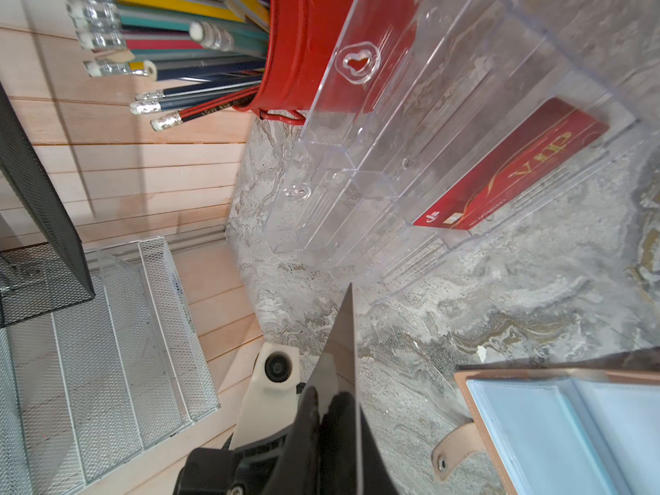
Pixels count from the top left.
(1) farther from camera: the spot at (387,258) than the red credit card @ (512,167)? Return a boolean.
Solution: True
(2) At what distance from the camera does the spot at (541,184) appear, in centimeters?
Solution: Estimated at 15.8 centimeters.
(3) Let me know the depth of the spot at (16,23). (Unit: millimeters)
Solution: The spot at (16,23) sits about 254 millimeters away.
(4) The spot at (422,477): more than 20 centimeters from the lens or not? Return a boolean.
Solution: True
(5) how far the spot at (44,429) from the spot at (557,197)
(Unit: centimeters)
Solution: I get 70.7 centimeters.
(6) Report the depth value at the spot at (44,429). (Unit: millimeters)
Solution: The spot at (44,429) sits about 436 millimeters away.
